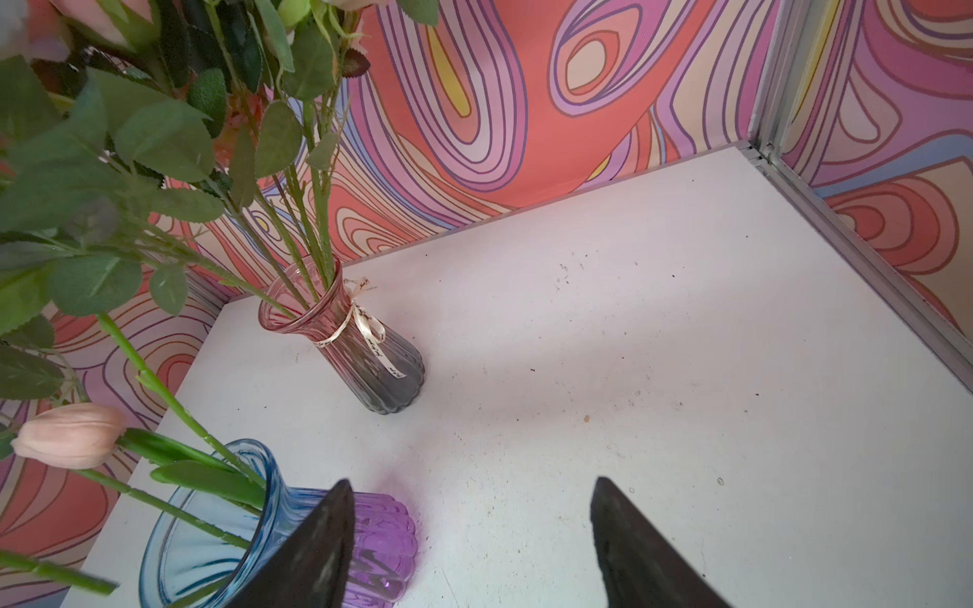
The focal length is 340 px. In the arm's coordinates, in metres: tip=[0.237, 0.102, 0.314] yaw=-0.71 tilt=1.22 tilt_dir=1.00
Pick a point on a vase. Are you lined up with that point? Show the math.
Vase: pixel (190, 564)
Spot straight below the gripper: (583, 583)
Error right in the picture ≈ -0.241 m
Error up in the picture ≈ 0.005 m
Picture right, in the arm's axes = (cos(yaw), sin(yaw)) = (cos(-0.71), sin(-0.71)) = (0.758, -0.652)
Picture up, in the arm's axes = (-sin(yaw), cos(yaw)) = (0.652, 0.758)
Move = error right * picture right + error up * picture up = -0.241 * (0.758, -0.652) + 0.005 * (0.652, 0.758) = (-0.179, 0.161) m
Target = tip + move = (0.237, 0.102) + (-0.179, 0.161) = (0.058, 0.263) m
Distance to move = sqrt((-0.179)^2 + 0.161^2) = 0.241 m
Lined up (within 0.02 m)? 0.241 >= 0.02, so no
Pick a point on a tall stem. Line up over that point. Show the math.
Tall stem: pixel (231, 537)
Spot straight below the gripper: (583, 583)
Error right in the picture ≈ -0.223 m
Error up in the picture ≈ 0.020 m
Picture right, in the arm's axes = (cos(yaw), sin(yaw)) = (cos(-0.71), sin(-0.71)) = (0.758, -0.652)
Picture up, in the arm's axes = (-sin(yaw), cos(yaw)) = (0.652, 0.758)
Move = error right * picture right + error up * picture up = -0.223 * (0.758, -0.652) + 0.020 * (0.652, 0.758) = (-0.156, 0.161) m
Target = tip + move = (0.237, 0.102) + (-0.156, 0.161) = (0.081, 0.263) m
Distance to move = sqrt((-0.156)^2 + 0.161^2) = 0.224 m
Lined up before moving (within 0.02 m)? 0.224 >= 0.02, so no
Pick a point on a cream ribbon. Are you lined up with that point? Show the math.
Cream ribbon: pixel (370, 326)
Spot straight below the gripper: (583, 583)
Error right in the picture ≈ -0.175 m
Error up in the picture ≈ 0.219 m
Picture right, in the arm's axes = (cos(yaw), sin(yaw)) = (cos(-0.71), sin(-0.71)) = (0.758, -0.652)
Picture up, in the arm's axes = (-sin(yaw), cos(yaw)) = (0.652, 0.758)
Move = error right * picture right + error up * picture up = -0.175 * (0.758, -0.652) + 0.219 * (0.652, 0.758) = (0.010, 0.280) m
Target = tip + move = (0.237, 0.102) + (0.010, 0.280) = (0.247, 0.382) m
Distance to move = sqrt(0.010^2 + 0.280^2) = 0.280 m
Lined up (within 0.02 m)? 0.280 >= 0.02, so no
